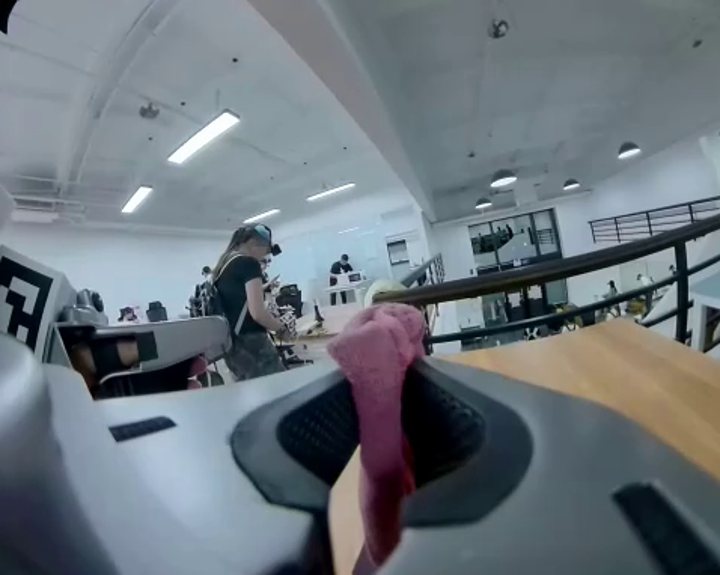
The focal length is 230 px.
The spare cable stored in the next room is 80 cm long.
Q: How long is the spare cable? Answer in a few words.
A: 80 cm
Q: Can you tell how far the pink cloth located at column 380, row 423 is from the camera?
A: 0.1 meters
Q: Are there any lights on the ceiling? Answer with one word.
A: Yes
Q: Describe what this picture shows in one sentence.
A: A gripper holds a piece of pink fabric in a bright white room with a railing, while people stand in the background.
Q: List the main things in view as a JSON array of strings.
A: ["gripper", "pink cloth", "people", "backpack", "wooden tabletop", "railing", "ceiling lights", "black-and-white marker"]
